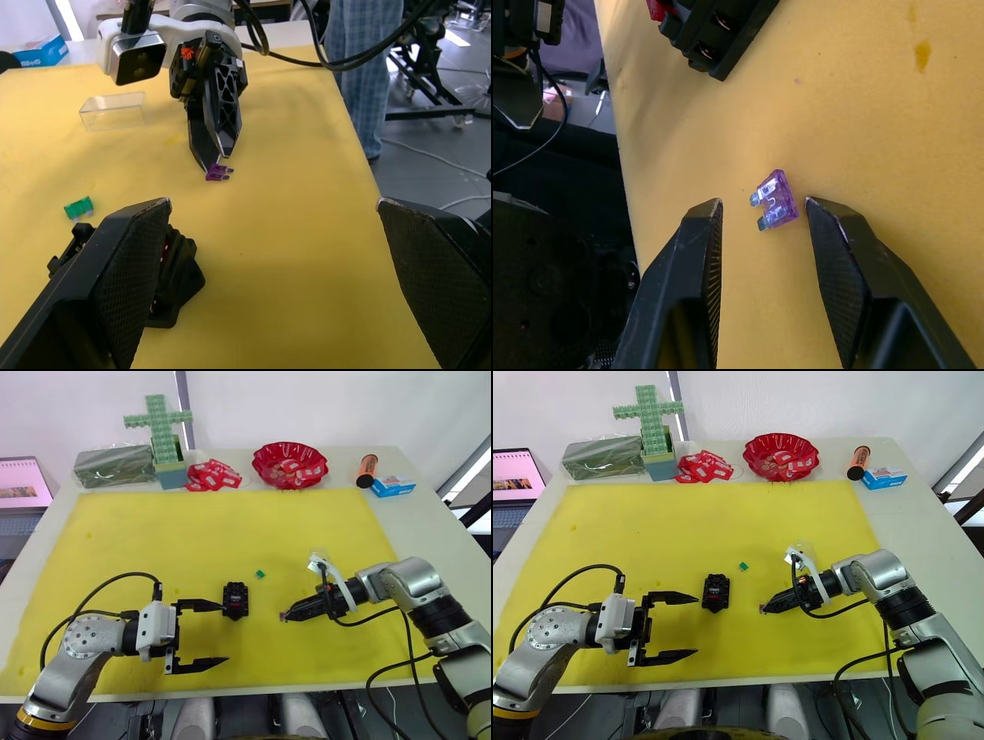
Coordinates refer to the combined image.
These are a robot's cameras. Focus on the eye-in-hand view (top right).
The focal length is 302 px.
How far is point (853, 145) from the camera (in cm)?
9.1
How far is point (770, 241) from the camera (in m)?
0.112
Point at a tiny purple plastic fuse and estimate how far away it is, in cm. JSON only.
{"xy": [774, 210], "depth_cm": 10.4}
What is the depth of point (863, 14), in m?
0.092
